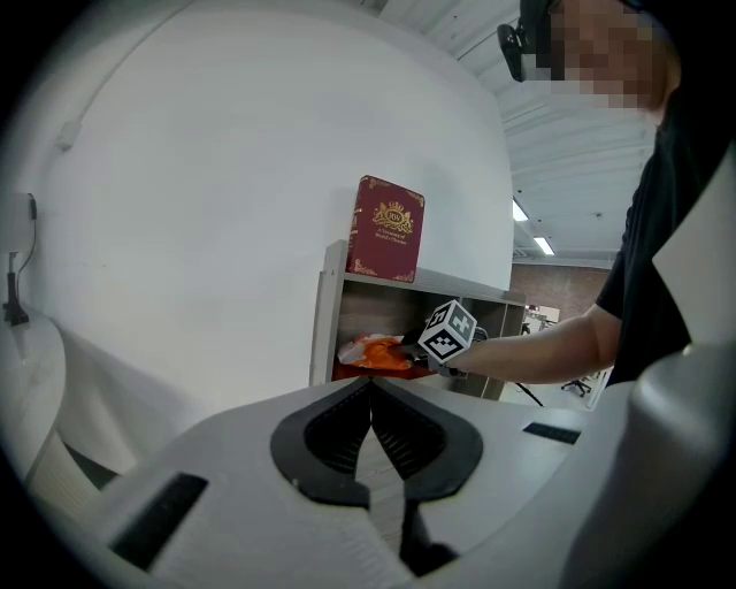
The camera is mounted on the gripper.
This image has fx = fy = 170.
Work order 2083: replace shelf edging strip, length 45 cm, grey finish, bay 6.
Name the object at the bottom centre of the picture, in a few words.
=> Black gripper jaws
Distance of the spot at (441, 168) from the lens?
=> 20.0 inches
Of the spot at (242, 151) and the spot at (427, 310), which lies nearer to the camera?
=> the spot at (242, 151)
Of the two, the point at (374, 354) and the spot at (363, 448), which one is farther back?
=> the spot at (363, 448)
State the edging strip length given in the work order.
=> 45 cm
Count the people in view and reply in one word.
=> One
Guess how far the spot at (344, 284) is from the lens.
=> 16.4 inches
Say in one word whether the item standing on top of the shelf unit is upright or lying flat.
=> Upright
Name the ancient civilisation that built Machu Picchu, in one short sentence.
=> The Inca civilisation built Machu Picchu.
